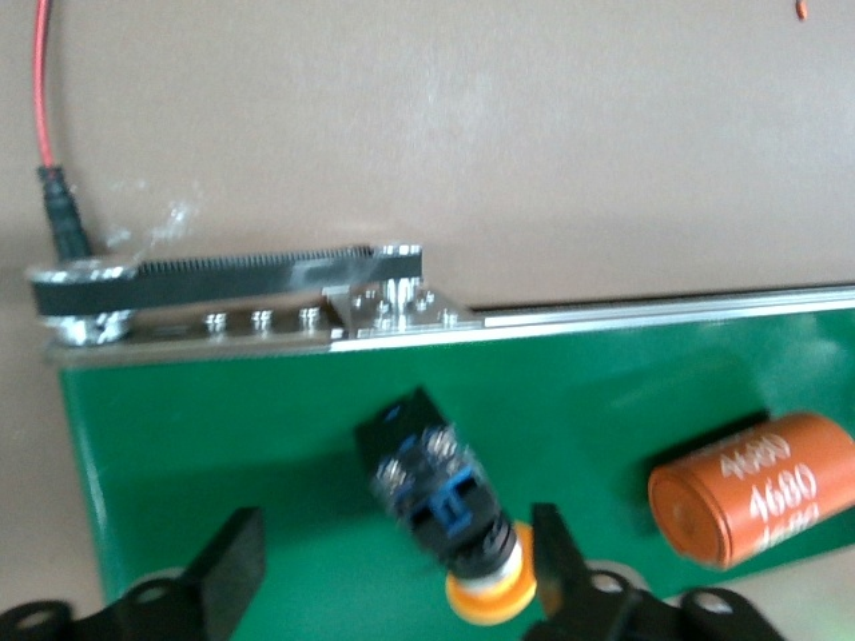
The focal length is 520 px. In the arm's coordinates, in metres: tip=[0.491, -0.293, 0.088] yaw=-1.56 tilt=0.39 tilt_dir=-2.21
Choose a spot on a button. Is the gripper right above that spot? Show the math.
Button: at (448, 501)
Spot straight below the gripper: (392, 506)
Error right in the picture ≈ 0.017 m
Error up in the picture ≈ 0.003 m
Picture right, in the arm's axes = (cos(yaw), sin(yaw)) = (cos(-1.56), sin(-1.56)) = (0.011, -1.000)
Picture up, in the arm's axes = (-sin(yaw), cos(yaw)) = (1.000, 0.011)
Move = error right * picture right + error up * picture up = 0.017 * (0.011, -1.000) + 0.003 * (1.000, 0.011) = (0.003, -0.017) m
New position = tip + move = (0.491, -0.293) + (0.003, -0.017) = (0.494, -0.310) m
Length of the move = sqrt(0.003^2 + (-0.017)^2) = 0.017 m
Lined up (within 0.02 m)? 0.017 < 0.02, so yes
